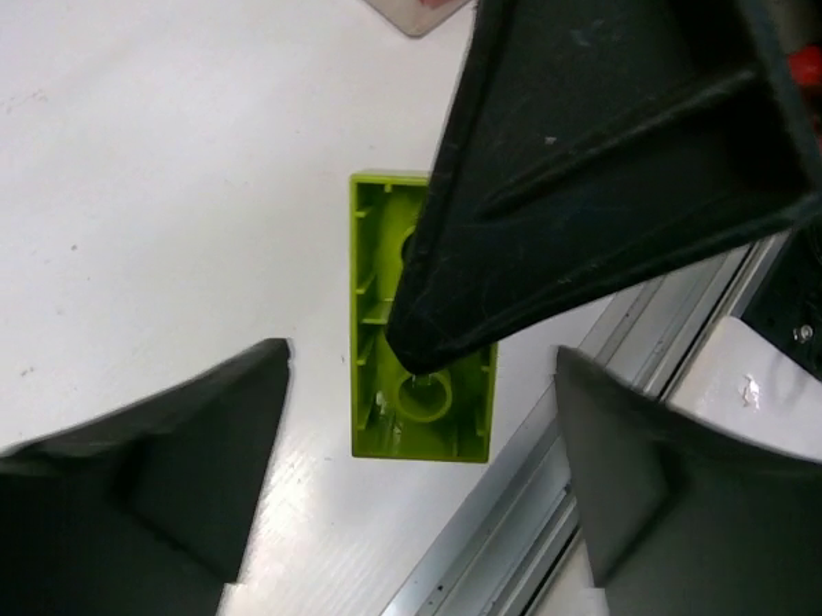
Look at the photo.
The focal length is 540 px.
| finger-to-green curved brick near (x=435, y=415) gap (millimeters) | 26 |
